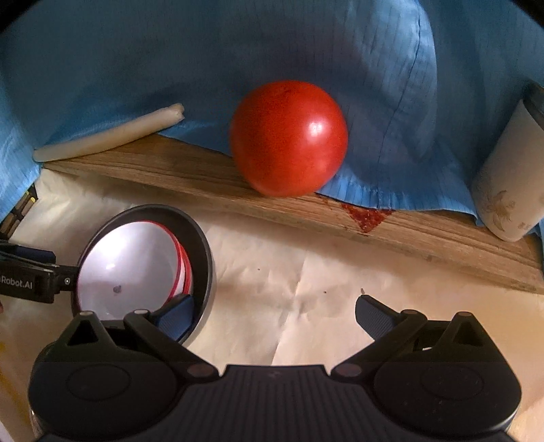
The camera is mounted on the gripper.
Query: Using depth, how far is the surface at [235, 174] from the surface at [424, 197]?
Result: About 13.0 cm
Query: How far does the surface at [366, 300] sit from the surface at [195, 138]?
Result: About 17.7 cm
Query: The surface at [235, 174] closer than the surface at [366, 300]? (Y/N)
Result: N
